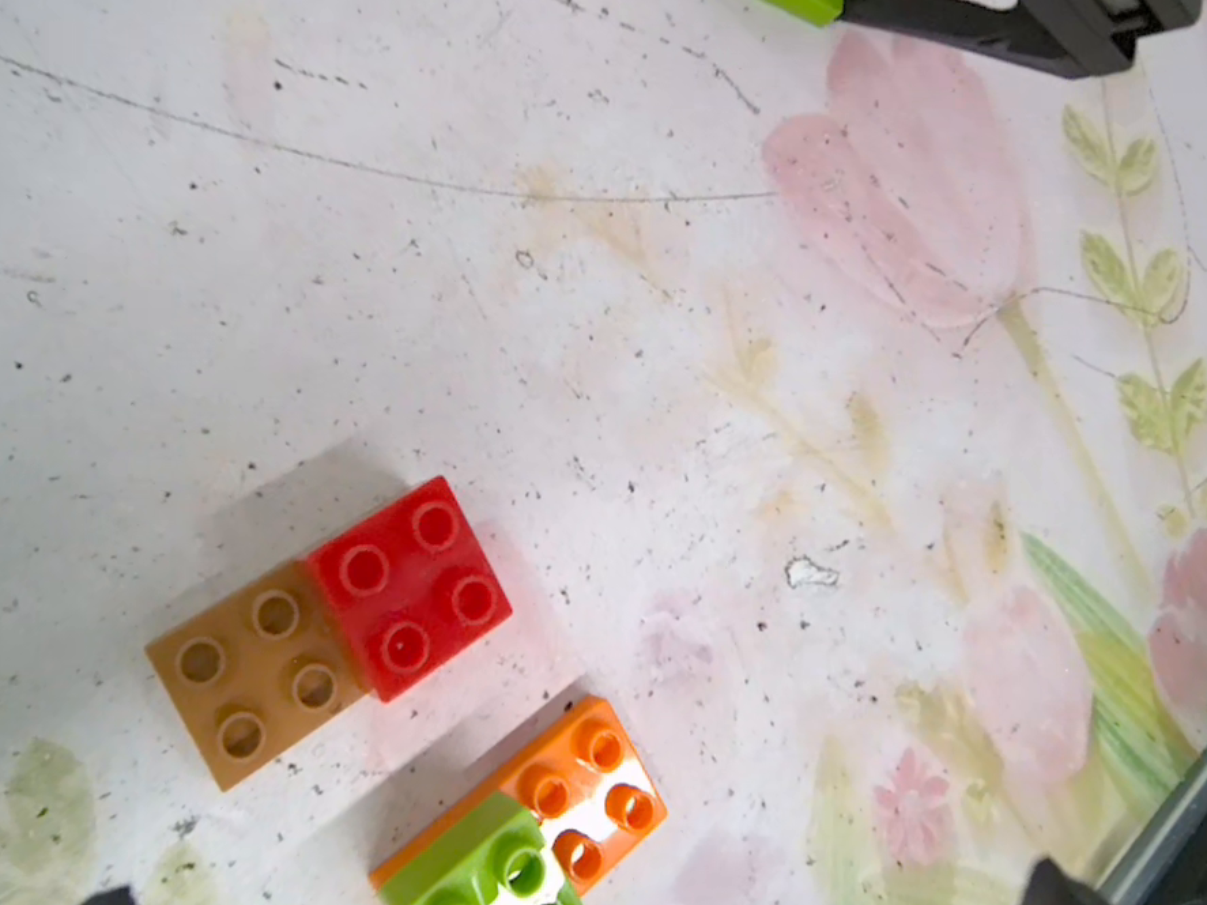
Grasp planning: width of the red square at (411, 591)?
3.1 cm
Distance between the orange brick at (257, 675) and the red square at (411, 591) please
3.6 cm
